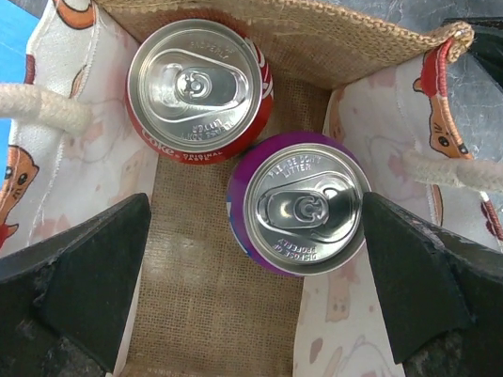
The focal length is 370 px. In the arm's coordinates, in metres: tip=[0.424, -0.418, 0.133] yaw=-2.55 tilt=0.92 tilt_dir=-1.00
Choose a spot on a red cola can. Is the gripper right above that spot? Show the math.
Red cola can: pixel (200, 80)
Going straight down, the gripper lands at: (253, 197)
Offset right in the image ≈ -0.021 m
Offset up in the image ≈ 0.046 m
Image right, in the arm's axes = (cos(yaw), sin(yaw)) = (cos(-2.55), sin(-2.55)) = (-0.830, -0.558)
Image up, in the arm's axes = (-sin(yaw), cos(yaw)) = (0.558, -0.830)
Move = offset right · image right + offset up · image up = -0.021 · (-0.830, -0.558) + 0.046 · (0.558, -0.830) = (0.043, -0.026) m
Goal = tip + move = (0.424, -0.418) + (0.043, -0.026) = (0.467, -0.444) m
Length of the move = √(0.043² + (-0.026)²) = 0.050 m
Lined up (within 0.02 m)? 0.050 ≥ 0.02, so no
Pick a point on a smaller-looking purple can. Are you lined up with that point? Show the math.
Smaller-looking purple can: pixel (298, 186)
Going straight down, the gripper lands at: (253, 197)
Offset right in the image ≈ 0.019 m
Offset up in the image ≈ 0.004 m
Image right, in the arm's axes = (cos(yaw), sin(yaw)) = (cos(-2.55), sin(-2.55)) = (-0.830, -0.558)
Image up, in the arm's axes = (-sin(yaw), cos(yaw)) = (0.558, -0.830)
Move = offset right · image right + offset up · image up = 0.019 · (-0.830, -0.558) + 0.004 · (0.558, -0.830) = (-0.014, -0.014) m
Goal = tip + move = (0.424, -0.418) + (-0.014, -0.014) = (0.410, -0.432) m
Length of the move = √((-0.014)² + (-0.014)²) = 0.01980 m
Lined up (within 0.02 m)? 0.01980 < 0.02, so yes
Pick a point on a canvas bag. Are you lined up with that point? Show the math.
Canvas bag: pixel (217, 316)
Going straight down, the gripper lands at: (253, 197)
Offset right in the image ≈ -0.025 m
Offset up in the image ≈ -0.094 m
Image right, in the arm's axes = (cos(yaw), sin(yaw)) = (cos(-2.55), sin(-2.55)) = (-0.830, -0.558)
Image up, in the arm's axes = (-sin(yaw), cos(yaw)) = (0.558, -0.830)
Move = offset right · image right + offset up · image up = -0.025 · (-0.830, -0.558) + (-0.094) · (0.558, -0.830) = (-0.032, 0.092) m
Goal = tip + move = (0.424, -0.418) + (-0.032, 0.092) = (0.392, -0.326) m
Length of the move = √((-0.032)² + 0.092²) = 0.097 m
Lined up (within 0.02 m)? 0.097 ≥ 0.02, so no
